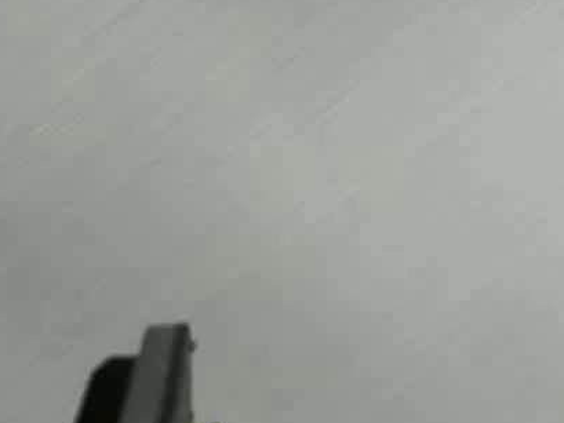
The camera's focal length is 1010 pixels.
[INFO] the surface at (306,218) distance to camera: 21 in
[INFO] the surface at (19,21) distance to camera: 18 in
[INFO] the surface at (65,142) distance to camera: 19 in
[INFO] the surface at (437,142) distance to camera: 21 in
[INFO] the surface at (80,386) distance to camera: 21 in
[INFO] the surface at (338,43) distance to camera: 19 in
